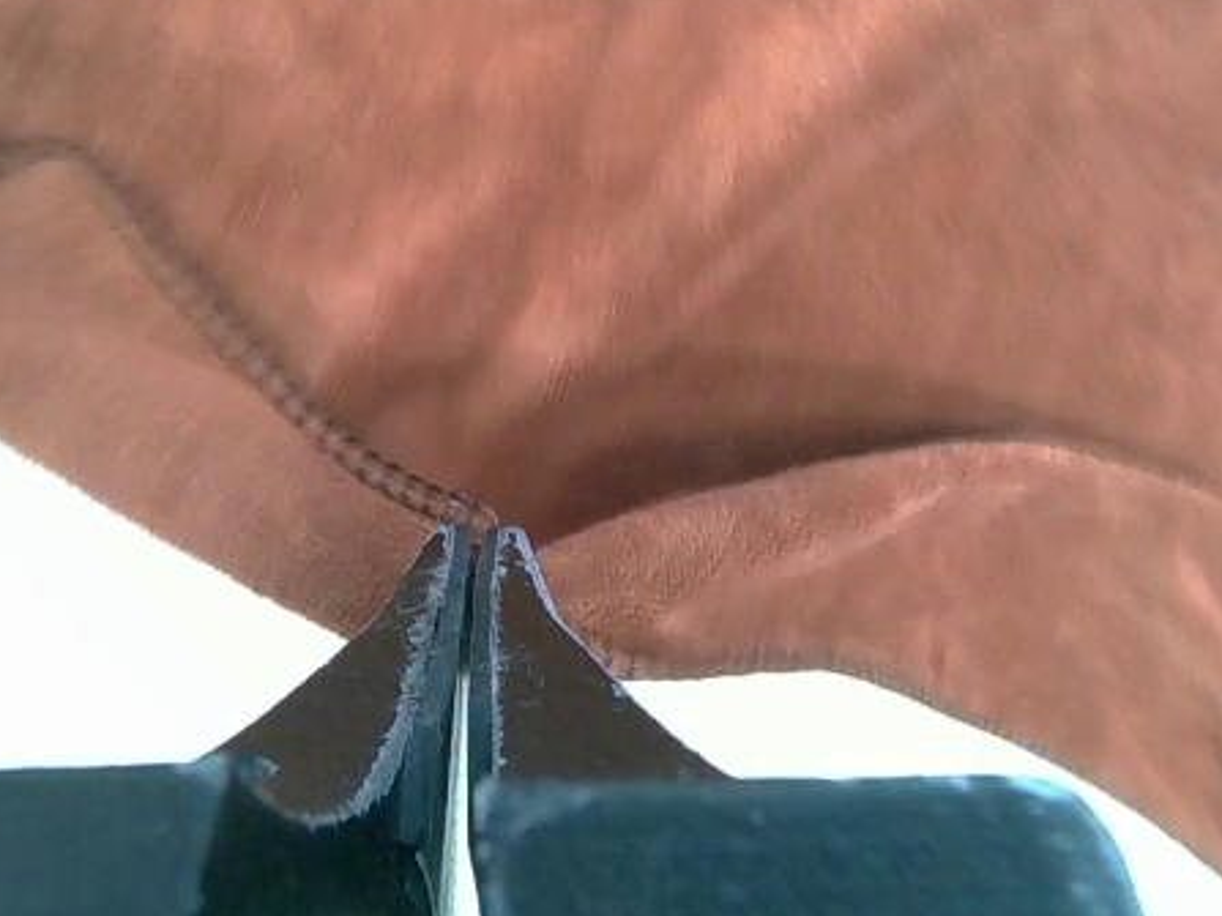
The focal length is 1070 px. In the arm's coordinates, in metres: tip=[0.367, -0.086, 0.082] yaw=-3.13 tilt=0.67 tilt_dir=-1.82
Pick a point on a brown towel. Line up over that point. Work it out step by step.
Brown towel: pixel (783, 151)
Where the gripper would land: (434, 432)
Error right in the picture ~ 0.073 m
Error up in the picture ~ 0.053 m
Picture right, in the arm's axes = (cos(yaw), sin(yaw)) = (cos(-3.13), sin(-3.13)) = (-1.000, -0.012)
Picture up, in the arm's axes = (-sin(yaw), cos(yaw)) = (0.012, -1.000)
Move = error right * picture right + error up * picture up = 0.073 * (-1.000, -0.012) + 0.053 * (0.012, -1.000) = (-0.072, -0.054) m
Goal = tip + move = (0.367, -0.086) + (-0.072, -0.054) = (0.295, -0.140) m
Length of the move = sqrt((-0.072)**2 + (-0.054)**2) = 0.090 m
Lined up before the move (within 0.02 m)? 0.090 >= 0.02, so no
